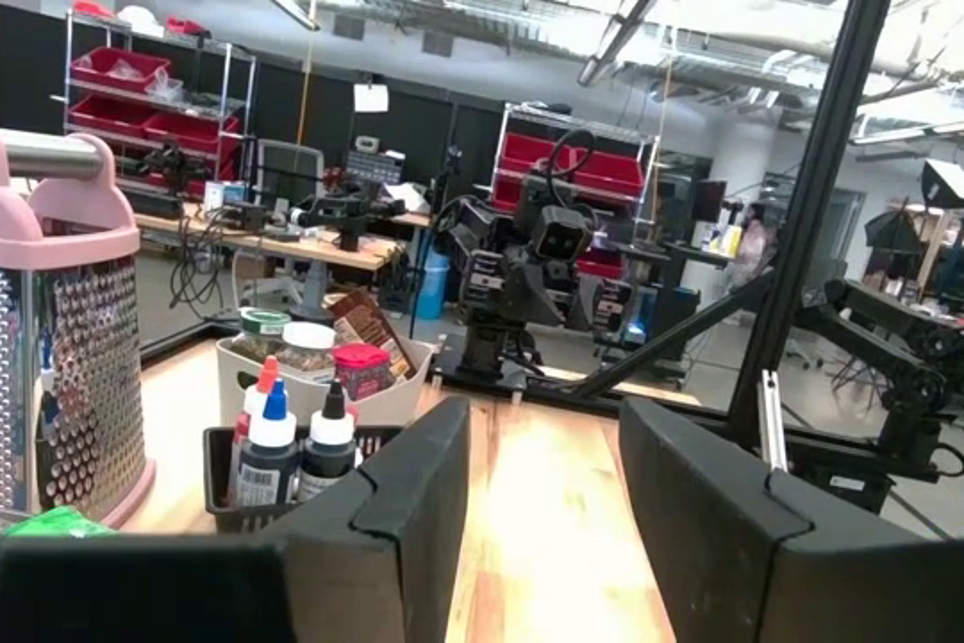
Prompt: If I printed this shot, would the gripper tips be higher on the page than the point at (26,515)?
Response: Yes.

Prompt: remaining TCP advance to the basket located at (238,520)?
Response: 193 millimetres.

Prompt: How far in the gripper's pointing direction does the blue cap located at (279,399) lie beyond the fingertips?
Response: 230 millimetres.

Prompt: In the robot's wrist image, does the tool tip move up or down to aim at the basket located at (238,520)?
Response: Down.

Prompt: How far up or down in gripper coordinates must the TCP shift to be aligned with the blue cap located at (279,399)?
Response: Down 112 millimetres.

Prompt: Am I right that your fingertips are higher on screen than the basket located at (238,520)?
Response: Yes.

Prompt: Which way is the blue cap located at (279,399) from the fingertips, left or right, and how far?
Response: Left 148 millimetres.

